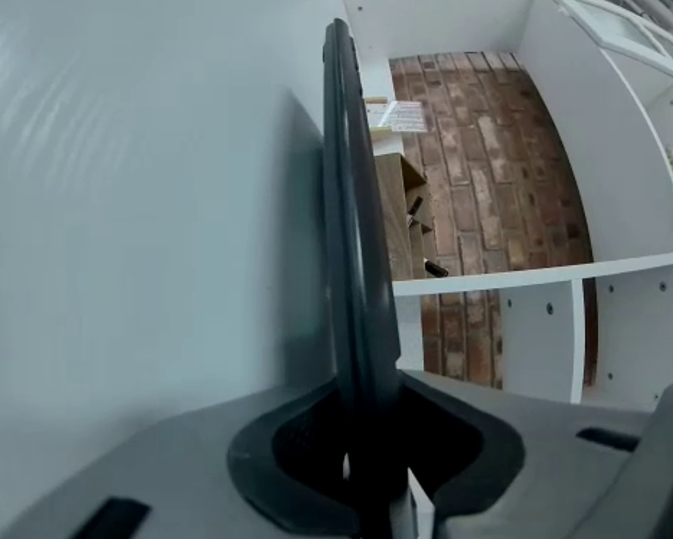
Camera distance of the point at (529,156)?

40.3 centimeters, roughly.

Camera distance of the point at (467,320)?

44.1 centimeters, roughly.

Camera distance of the point at (487,330)?

42.2 centimeters, roughly.

Camera distance of the point at (522,152)?

41.1 centimeters, roughly.

